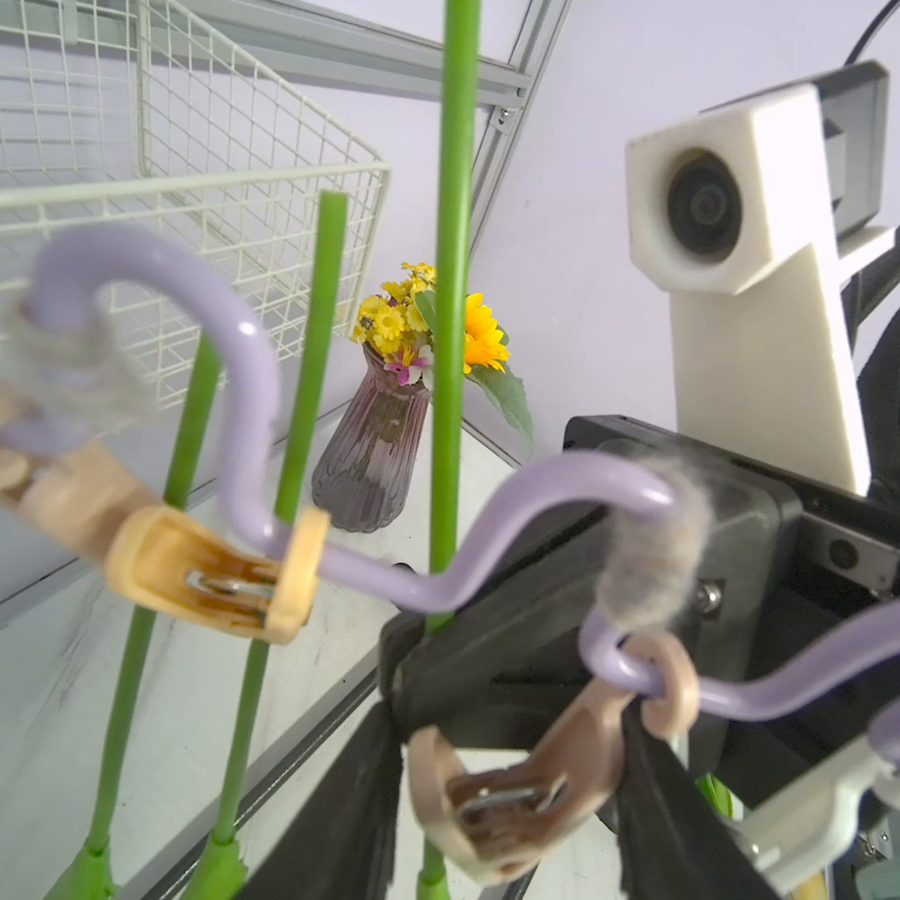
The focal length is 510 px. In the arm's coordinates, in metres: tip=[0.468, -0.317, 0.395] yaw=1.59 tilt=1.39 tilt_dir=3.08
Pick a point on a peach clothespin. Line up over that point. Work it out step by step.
Peach clothespin: at (496, 817)
Spot straight below the gripper: (512, 730)
Gap right in the picture ≈ -0.002 m
Gap up in the picture ≈ -0.013 m
Picture right, in the arm's axes = (cos(yaw), sin(yaw)) = (cos(1.59), sin(1.59)) = (-0.019, 1.000)
Picture up, in the arm's axes = (-sin(yaw), cos(yaw)) = (-1.000, -0.019)
Move = gap right × picture right + gap up × picture up = -0.002 × (-0.019, 1.000) + (-0.013) × (-1.000, -0.019) = (0.013, -0.002) m
Goal = tip + move = (0.468, -0.317) + (0.013, -0.002) = (0.481, -0.319) m
Distance to move = √(0.013² + (-0.002)²) = 0.013 m
Lined up to begin with (within 0.02 m)? 0.013 < 0.02, so yes
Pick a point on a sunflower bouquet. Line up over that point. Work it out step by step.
Sunflower bouquet: at (397, 320)
Spot straight below the gripper: (512, 730)
Gap right in the picture ≈ -0.053 m
Gap up in the picture ≈ 0.313 m
Picture right, in the arm's axes = (cos(yaw), sin(yaw)) = (cos(1.59), sin(1.59)) = (-0.019, 1.000)
Picture up, in the arm's axes = (-sin(yaw), cos(yaw)) = (-1.000, -0.019)
Move = gap right × picture right + gap up × picture up = -0.053 × (-0.019, 1.000) + 0.313 × (-1.000, -0.019) = (-0.312, -0.059) m
Goal = tip + move = (0.468, -0.317) + (-0.312, -0.059) = (0.156, -0.376) m
Distance to move = √((-0.312)² + (-0.059)²) = 0.318 m
Lined up to begin with (within 0.02 m)? 0.318 ≥ 0.02, so no
